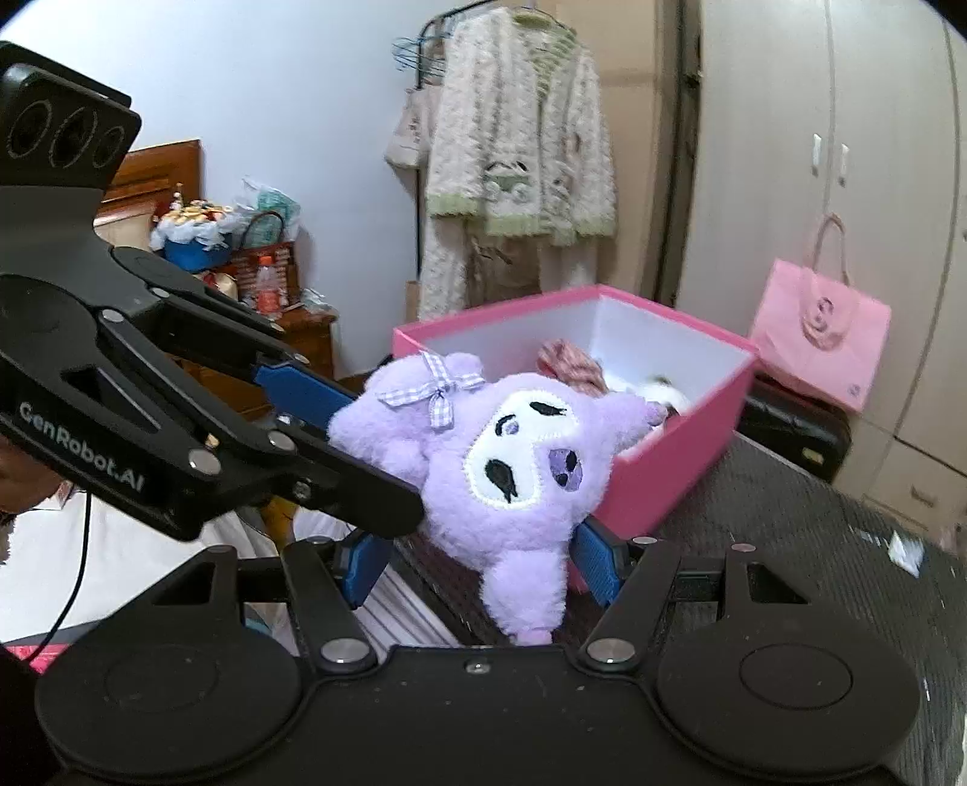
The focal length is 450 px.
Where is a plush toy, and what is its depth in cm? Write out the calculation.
Location: (515, 470)
Endpoints: (352, 403), (581, 520)
Span in the image = √((581 − 352)² + (520 − 403)²) = 257 px
Actual span ≈ 8.6 cm
Depth = focal length × actual span / span in the image = 450 × 8.6 / 257 = 15.1 cm
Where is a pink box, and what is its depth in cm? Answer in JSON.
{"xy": [639, 339], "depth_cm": 47.6}
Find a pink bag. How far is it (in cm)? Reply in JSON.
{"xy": [817, 334], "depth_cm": 76.0}
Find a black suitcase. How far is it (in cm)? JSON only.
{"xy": [807, 432], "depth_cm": 76.0}
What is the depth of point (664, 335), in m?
0.450
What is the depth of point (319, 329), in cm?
114.7
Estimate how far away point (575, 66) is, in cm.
92.8
